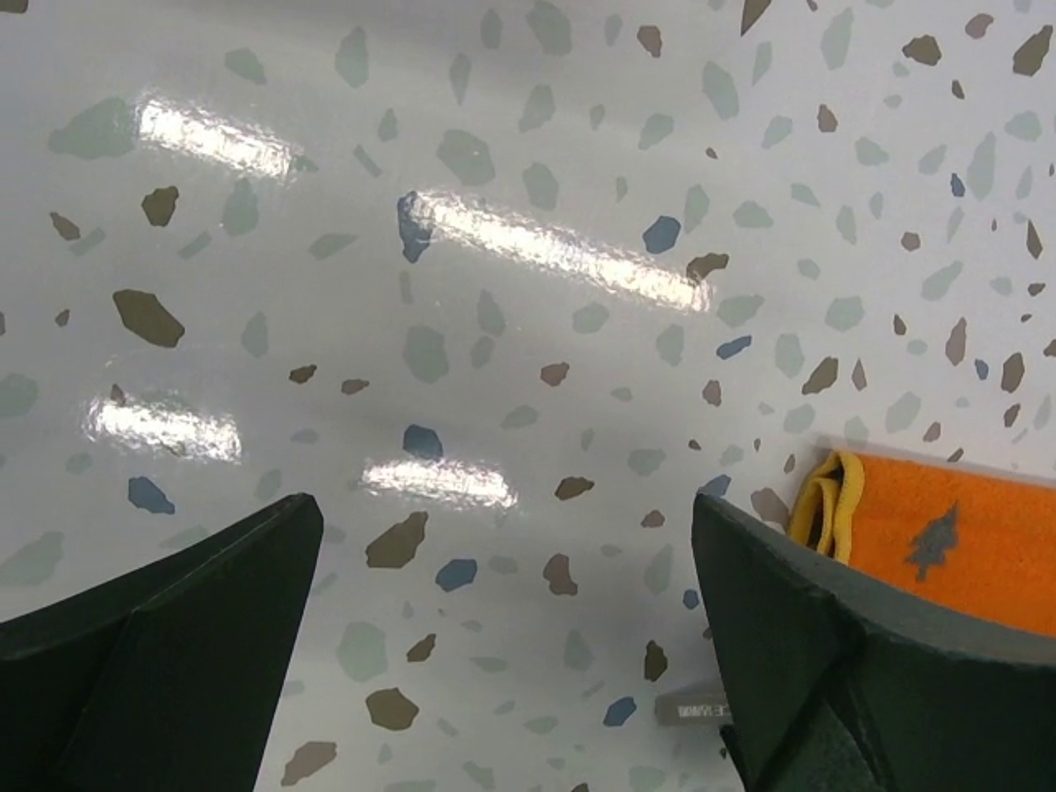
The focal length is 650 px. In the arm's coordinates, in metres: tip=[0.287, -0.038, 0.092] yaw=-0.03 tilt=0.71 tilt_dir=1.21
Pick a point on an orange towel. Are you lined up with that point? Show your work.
Orange towel: at (966, 540)
Where the gripper would land, going straight down: (448, 431)
Offset right in the picture ≈ 0.237 m
Offset up in the picture ≈ -0.062 m
Picture right, in the arm's axes = (cos(yaw), sin(yaw)) = (cos(-0.03), sin(-0.03)) = (1.000, -0.030)
Picture up, in the arm's axes = (-sin(yaw), cos(yaw)) = (0.030, 1.000)
Move = offset right × picture right + offset up × picture up = 0.237 × (1.000, -0.030) + (-0.062) × (0.030, 1.000) = (0.235, -0.069) m
New position = tip + move = (0.287, -0.038) + (0.235, -0.069) = (0.522, -0.107) m
Length of the move = √(0.235² + (-0.069)²) = 0.245 m
Lined up (within 0.02 m)? 0.245 ≥ 0.02, so no
